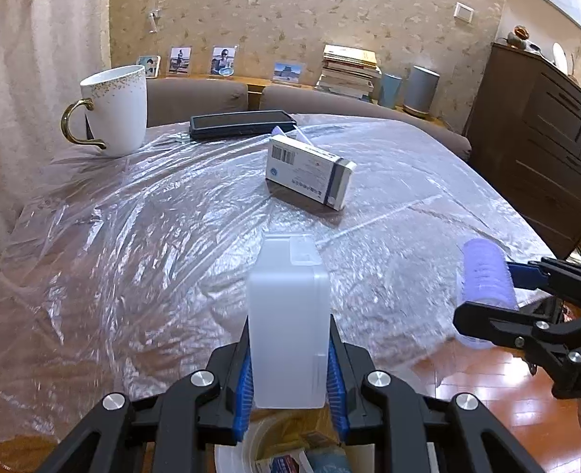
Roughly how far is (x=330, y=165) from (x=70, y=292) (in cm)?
26.1

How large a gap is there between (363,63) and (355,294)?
1.215m

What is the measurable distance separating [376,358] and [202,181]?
0.249 m

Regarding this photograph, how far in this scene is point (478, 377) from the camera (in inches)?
7.10

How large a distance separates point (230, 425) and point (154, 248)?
203 millimetres

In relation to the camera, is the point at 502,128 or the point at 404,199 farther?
the point at 502,128

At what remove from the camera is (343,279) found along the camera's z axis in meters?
0.234

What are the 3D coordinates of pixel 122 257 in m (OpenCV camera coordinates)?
(-0.144, 0.016, 0.220)

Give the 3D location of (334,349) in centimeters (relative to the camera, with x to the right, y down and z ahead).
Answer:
(1.5, 3.7, 9.0)

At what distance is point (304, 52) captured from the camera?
4.018 feet

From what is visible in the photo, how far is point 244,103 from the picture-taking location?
46.99 inches

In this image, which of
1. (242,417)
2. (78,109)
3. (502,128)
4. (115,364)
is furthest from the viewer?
(78,109)

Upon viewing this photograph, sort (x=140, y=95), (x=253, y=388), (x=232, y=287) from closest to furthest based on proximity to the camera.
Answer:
1. (x=253, y=388)
2. (x=232, y=287)
3. (x=140, y=95)

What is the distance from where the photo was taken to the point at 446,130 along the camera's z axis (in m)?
1.104

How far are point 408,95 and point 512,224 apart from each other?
110.9cm

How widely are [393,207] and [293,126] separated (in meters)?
0.203

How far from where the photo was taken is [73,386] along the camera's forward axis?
0.442 ft

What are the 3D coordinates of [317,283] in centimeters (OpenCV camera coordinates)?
(0.8, 1.4, 8.5)

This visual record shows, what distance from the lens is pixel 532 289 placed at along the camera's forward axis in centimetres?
15.5

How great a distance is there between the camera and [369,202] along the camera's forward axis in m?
0.319

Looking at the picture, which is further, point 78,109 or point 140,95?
point 78,109

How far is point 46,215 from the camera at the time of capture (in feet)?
0.796

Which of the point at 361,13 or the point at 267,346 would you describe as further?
the point at 361,13
